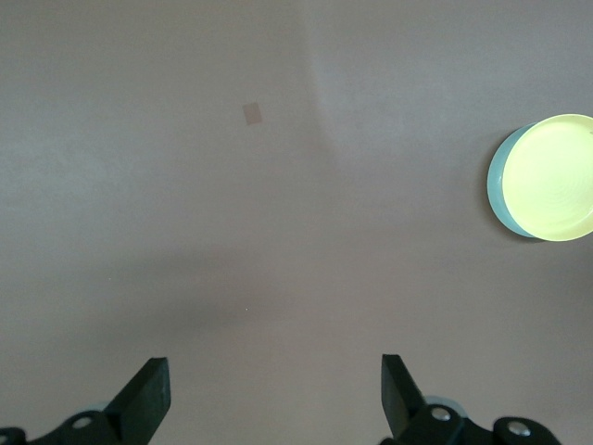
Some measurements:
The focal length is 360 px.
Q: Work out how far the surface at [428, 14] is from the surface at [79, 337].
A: 0.739 m.
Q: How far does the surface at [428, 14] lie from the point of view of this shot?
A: 0.520 m.
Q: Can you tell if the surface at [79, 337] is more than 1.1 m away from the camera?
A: No.
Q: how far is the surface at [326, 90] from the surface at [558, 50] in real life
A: 0.349 m.
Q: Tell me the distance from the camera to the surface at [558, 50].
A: 0.530 m.
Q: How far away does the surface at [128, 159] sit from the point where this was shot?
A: 0.543 m.
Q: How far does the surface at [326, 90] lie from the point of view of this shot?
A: 0.533 m.
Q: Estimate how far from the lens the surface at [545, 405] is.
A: 0.611 m.
